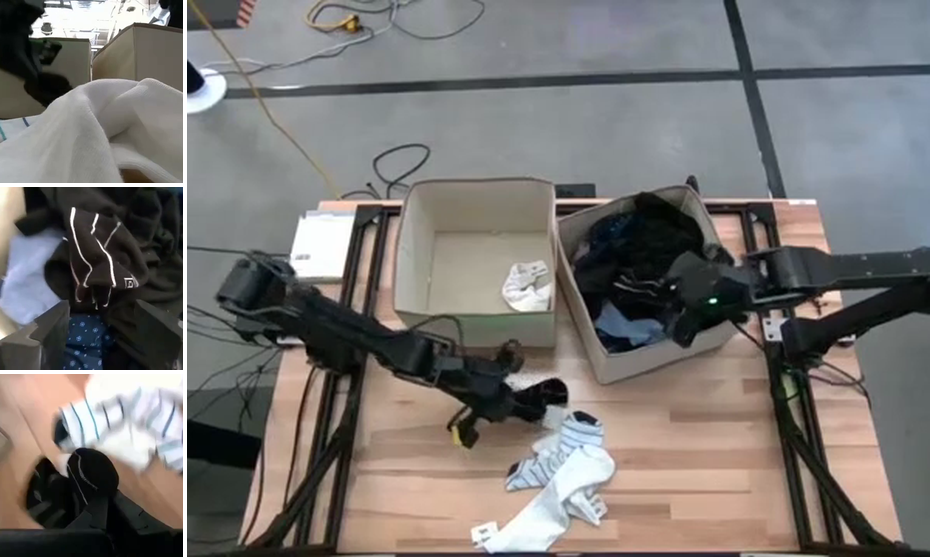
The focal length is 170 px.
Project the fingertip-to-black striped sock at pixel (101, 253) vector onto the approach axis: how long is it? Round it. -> approx. 3 centimeters
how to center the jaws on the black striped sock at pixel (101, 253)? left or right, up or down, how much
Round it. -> 0 centimeters to the right / 3 centimeters up
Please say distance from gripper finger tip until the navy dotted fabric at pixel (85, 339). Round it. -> approx. 6 centimeters
